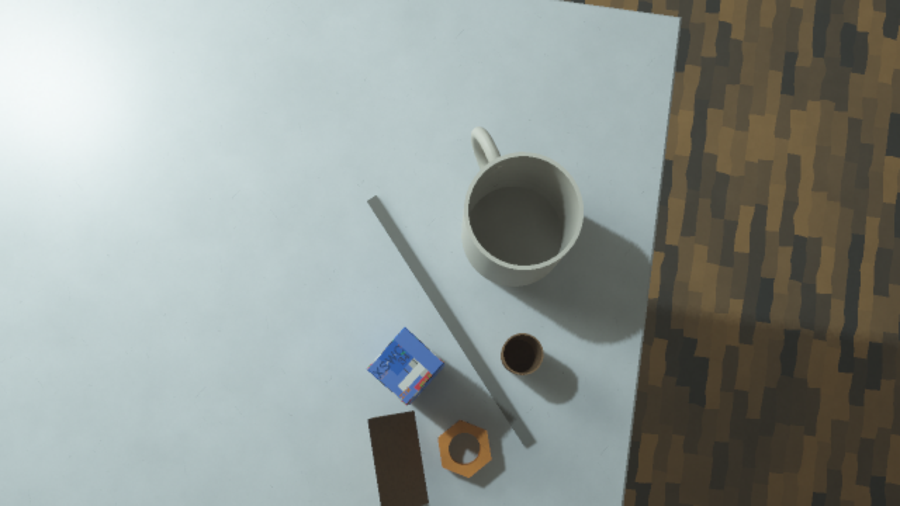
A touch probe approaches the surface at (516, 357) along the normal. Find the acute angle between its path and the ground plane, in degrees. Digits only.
90
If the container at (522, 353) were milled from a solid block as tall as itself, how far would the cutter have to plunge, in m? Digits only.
0.045
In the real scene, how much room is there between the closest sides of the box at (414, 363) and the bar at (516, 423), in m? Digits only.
0.019
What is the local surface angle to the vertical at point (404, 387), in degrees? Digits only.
90
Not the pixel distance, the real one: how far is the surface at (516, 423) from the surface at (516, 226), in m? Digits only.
0.157
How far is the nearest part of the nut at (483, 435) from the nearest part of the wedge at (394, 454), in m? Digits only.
0.015
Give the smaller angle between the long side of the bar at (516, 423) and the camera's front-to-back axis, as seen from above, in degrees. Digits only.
35
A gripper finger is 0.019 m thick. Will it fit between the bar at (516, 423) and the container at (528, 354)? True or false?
false
